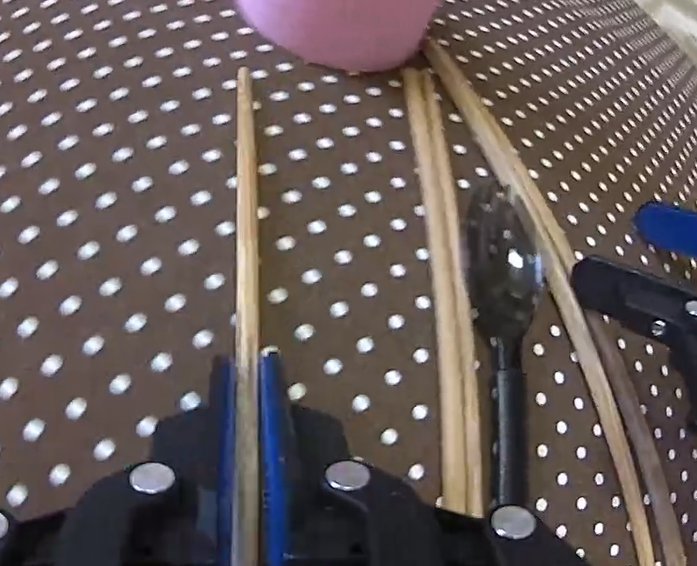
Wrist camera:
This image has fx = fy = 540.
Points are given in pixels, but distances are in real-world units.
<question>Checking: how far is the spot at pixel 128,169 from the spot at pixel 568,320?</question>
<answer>15 centimeters</answer>
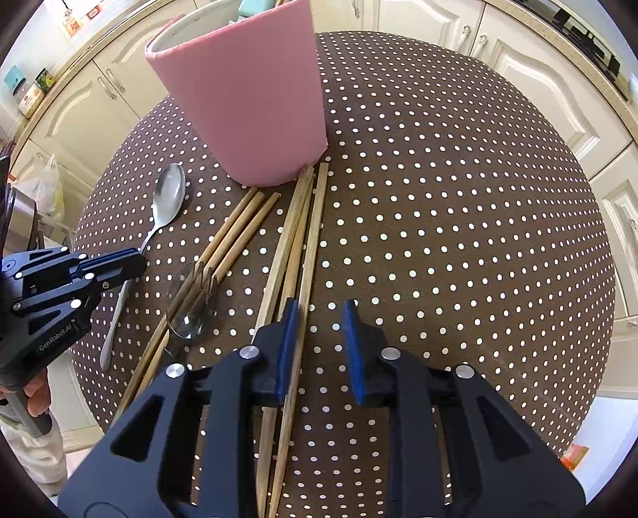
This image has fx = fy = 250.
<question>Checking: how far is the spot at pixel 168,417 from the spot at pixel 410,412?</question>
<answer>7 centimeters</answer>
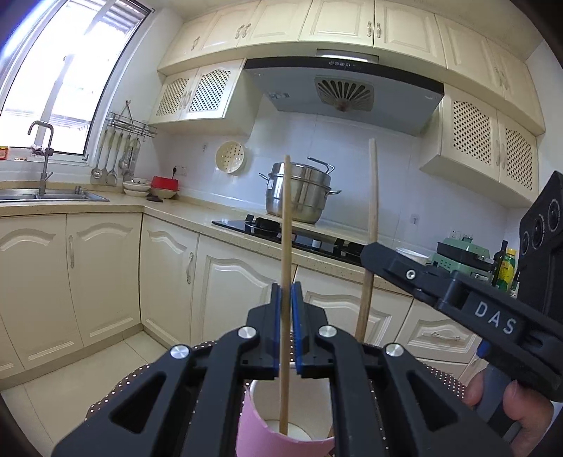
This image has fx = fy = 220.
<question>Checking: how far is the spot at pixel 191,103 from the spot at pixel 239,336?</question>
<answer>140 centimeters</answer>
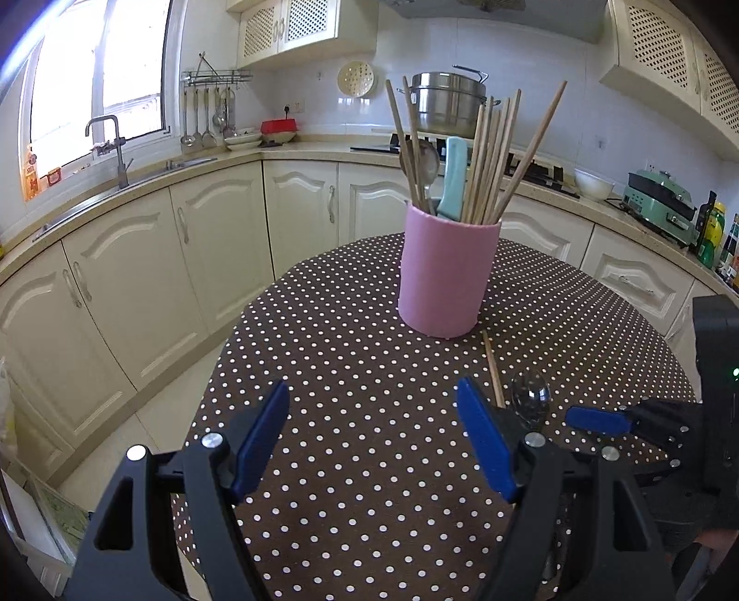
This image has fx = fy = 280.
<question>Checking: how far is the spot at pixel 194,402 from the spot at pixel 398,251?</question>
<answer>100 centimeters</answer>
